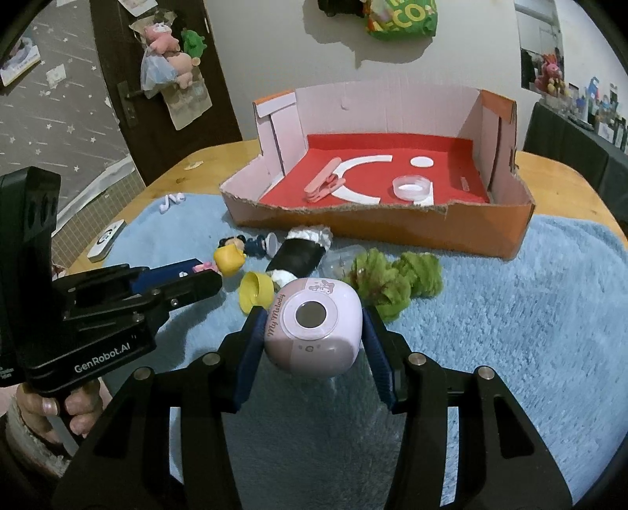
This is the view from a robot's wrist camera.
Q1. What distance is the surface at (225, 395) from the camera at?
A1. 6.4 centimetres

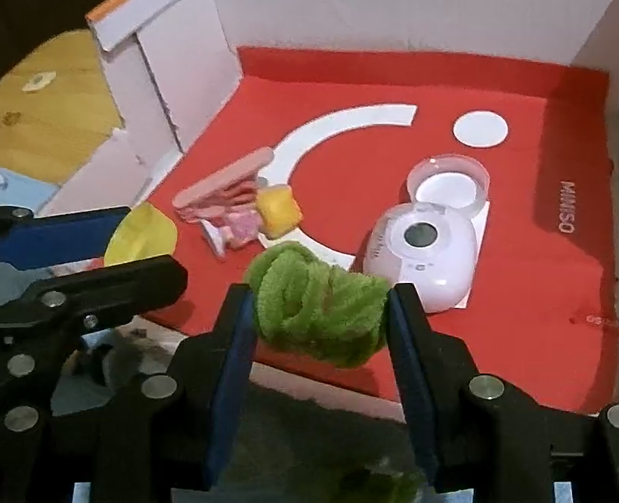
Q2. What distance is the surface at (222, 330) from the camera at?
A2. 10.1 centimetres

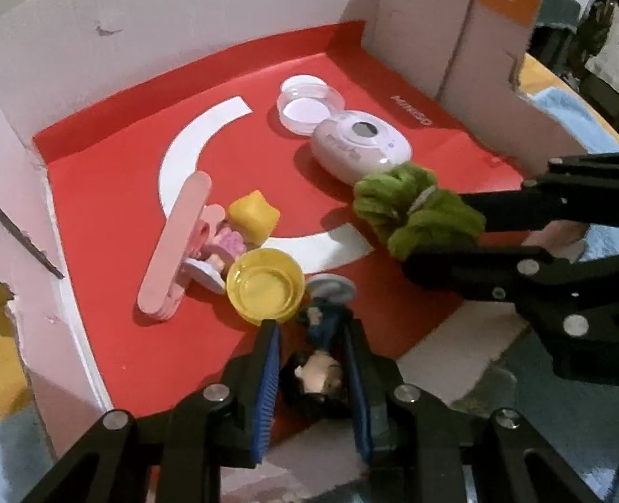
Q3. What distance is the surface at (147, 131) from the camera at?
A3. 18.5 centimetres

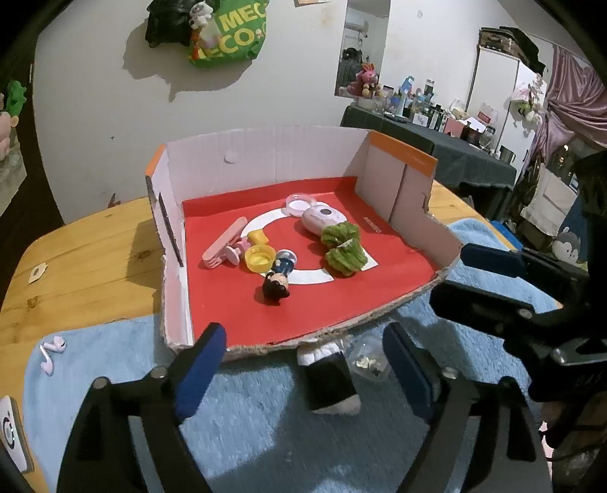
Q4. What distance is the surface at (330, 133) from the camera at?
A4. 27.9 centimetres

